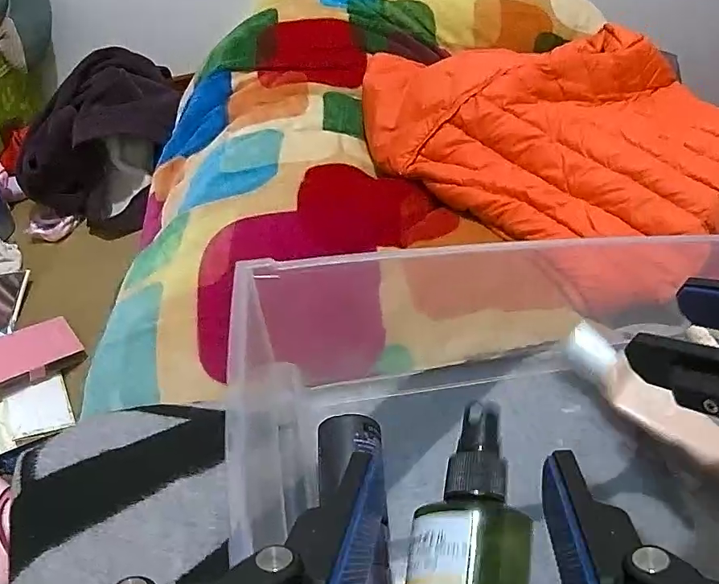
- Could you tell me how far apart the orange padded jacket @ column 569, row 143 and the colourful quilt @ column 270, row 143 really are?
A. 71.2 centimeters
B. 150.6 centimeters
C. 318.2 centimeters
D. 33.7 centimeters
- D. 33.7 centimeters
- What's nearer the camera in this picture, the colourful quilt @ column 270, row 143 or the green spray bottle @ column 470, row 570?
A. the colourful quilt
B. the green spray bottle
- B. the green spray bottle
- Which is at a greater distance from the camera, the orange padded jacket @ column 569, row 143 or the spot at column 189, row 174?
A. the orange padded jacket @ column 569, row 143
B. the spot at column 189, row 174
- B. the spot at column 189, row 174
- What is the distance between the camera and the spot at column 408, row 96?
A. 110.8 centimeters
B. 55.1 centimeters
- B. 55.1 centimeters
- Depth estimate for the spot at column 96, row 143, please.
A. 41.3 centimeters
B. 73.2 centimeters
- B. 73.2 centimeters
